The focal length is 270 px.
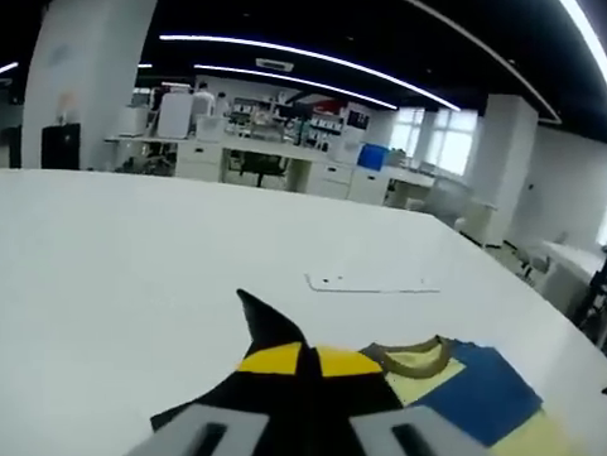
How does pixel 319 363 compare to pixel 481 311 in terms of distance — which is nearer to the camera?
pixel 319 363

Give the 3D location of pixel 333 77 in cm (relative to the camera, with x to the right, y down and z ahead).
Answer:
(67.6, -339.5, 533.3)

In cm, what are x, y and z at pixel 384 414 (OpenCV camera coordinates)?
(2.3, 5.3, 6.0)

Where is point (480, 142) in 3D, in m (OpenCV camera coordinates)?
(2.968, -1.476, 3.622)

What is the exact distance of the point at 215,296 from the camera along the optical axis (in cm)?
37.7

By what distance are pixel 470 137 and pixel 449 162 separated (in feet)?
2.393

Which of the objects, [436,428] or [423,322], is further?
[423,322]

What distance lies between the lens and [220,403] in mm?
68

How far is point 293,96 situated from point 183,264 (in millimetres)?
6031

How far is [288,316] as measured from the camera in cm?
37.1

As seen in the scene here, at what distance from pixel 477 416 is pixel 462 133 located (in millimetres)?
5792

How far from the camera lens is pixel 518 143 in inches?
117.46

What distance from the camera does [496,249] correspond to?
3462 millimetres

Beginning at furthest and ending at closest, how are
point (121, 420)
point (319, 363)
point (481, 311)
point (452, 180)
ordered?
1. point (452, 180)
2. point (481, 311)
3. point (121, 420)
4. point (319, 363)

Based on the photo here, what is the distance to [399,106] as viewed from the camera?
574.3cm

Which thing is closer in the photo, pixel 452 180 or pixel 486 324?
pixel 486 324

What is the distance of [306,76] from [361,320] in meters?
6.063

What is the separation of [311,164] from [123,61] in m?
2.405

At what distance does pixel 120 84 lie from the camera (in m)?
2.077

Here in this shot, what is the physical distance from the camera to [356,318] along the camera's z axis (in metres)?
0.394

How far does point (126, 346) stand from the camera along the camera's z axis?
242mm

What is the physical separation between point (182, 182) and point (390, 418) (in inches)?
38.46

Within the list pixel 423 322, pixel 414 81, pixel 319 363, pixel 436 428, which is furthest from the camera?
pixel 414 81
